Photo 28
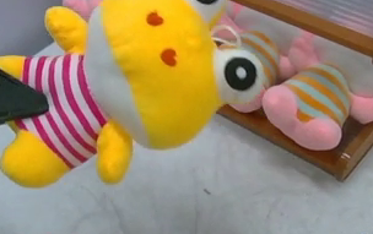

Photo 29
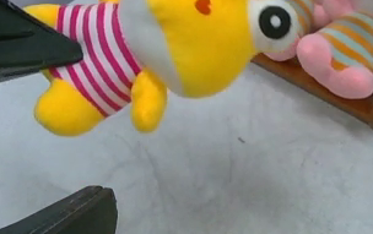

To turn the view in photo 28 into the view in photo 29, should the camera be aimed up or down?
Down.
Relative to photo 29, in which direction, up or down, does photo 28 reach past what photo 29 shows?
Up.
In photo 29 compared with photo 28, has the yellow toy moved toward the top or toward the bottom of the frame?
Toward the top.
